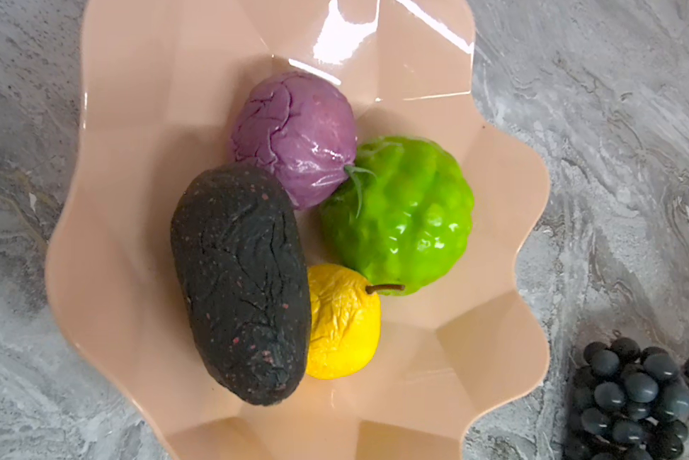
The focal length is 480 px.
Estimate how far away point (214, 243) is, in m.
0.176
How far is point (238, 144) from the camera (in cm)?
21.6
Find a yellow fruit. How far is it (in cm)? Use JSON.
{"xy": [348, 311], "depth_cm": 20.7}
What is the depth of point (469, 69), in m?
0.255
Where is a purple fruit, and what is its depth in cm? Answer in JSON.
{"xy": [296, 120], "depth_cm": 20.1}
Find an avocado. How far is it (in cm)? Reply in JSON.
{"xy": [234, 232], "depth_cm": 17.7}
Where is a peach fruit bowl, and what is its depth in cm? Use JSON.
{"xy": [357, 447], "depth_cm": 22.9}
